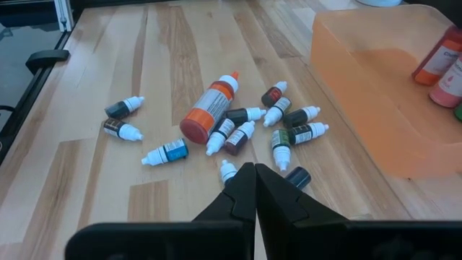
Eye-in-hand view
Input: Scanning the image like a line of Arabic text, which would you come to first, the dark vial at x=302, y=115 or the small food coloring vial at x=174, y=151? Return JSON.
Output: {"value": "the dark vial"}
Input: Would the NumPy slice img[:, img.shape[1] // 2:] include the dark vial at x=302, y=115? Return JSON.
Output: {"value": "yes"}
